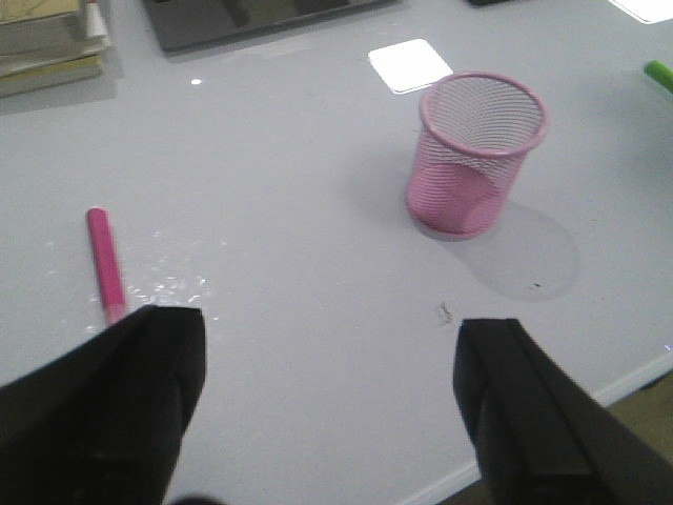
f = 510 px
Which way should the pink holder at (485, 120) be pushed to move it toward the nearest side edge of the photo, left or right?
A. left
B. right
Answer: B.
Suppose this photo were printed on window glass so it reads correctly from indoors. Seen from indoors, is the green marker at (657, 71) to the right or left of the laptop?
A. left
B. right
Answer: B.
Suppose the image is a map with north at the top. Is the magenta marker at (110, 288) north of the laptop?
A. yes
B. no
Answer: B.
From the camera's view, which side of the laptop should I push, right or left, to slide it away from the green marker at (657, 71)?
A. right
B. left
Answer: A.
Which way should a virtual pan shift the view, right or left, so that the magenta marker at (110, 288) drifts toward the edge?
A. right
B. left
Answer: A.
